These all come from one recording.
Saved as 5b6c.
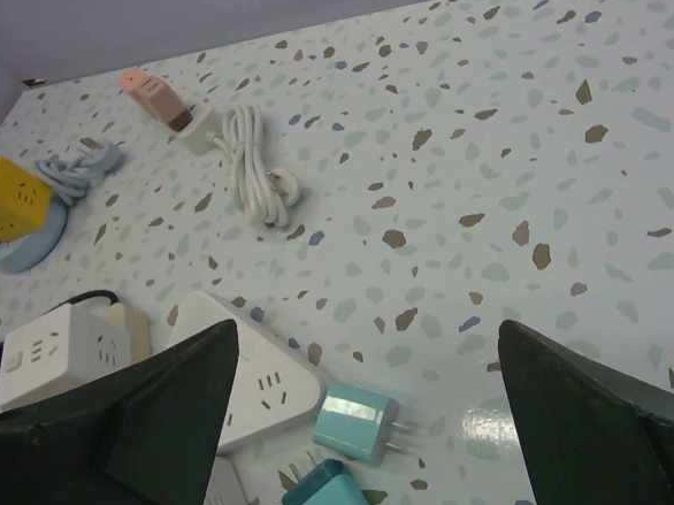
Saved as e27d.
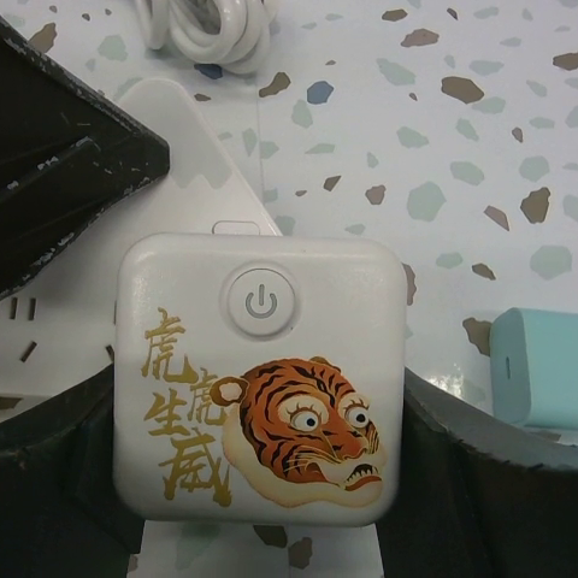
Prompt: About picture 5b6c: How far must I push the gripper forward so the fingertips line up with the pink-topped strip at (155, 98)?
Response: Roughly 0.340 m.

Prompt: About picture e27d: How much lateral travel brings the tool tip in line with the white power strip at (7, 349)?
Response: 0.083 m left.

